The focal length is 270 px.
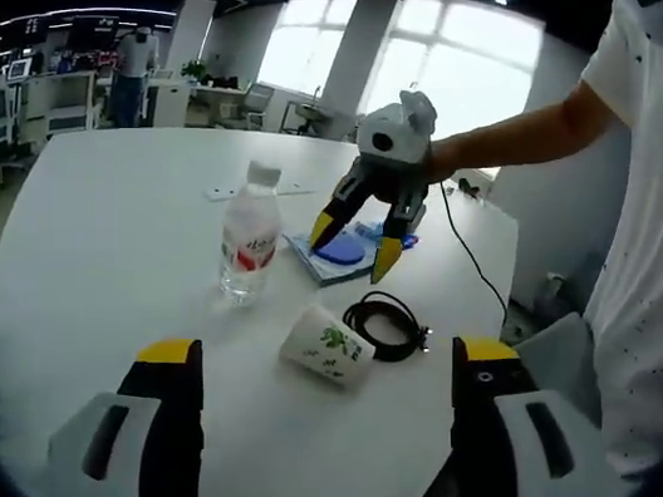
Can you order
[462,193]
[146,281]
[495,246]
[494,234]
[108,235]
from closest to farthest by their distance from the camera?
[146,281], [108,235], [495,246], [494,234], [462,193]

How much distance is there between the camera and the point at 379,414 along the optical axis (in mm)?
241

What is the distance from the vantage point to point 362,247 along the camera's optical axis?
1.662 ft

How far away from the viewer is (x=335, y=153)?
1.184 m

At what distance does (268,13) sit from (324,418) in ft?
18.433

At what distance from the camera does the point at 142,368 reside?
0.068 meters

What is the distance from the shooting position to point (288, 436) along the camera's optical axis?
196 mm

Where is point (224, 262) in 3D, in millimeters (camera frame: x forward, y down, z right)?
(278, 18, -120)

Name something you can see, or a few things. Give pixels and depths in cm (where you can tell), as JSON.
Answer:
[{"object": "paper cup", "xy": [327, 348], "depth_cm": 23.9}, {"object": "white dotted shirt", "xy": [659, 241]}, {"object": "clear water bottle", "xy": [249, 241]}, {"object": "flat white strip", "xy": [239, 191]}, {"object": "coiled black cable", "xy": [386, 326]}, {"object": "white round table", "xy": [107, 254], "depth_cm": 27.0}]

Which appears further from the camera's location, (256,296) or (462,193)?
(462,193)

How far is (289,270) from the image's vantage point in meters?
0.397

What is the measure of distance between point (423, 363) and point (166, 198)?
0.520 metres

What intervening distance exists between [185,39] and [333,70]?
3709mm

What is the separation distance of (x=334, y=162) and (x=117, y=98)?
7.786 ft

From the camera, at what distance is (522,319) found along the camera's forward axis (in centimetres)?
196.4

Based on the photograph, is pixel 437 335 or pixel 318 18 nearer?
pixel 437 335

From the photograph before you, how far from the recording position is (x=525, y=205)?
1904 mm

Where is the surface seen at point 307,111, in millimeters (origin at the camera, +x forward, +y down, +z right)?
(2902, -1670, -297)
